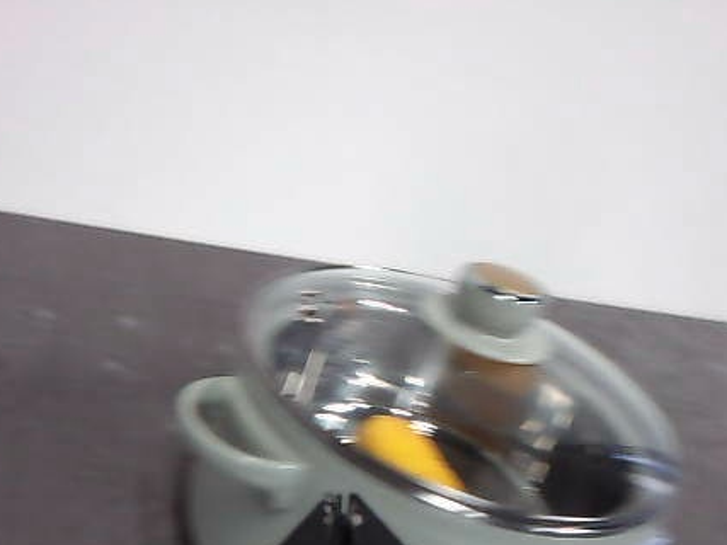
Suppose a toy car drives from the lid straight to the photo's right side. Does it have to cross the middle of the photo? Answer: no
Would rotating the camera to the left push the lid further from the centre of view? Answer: yes
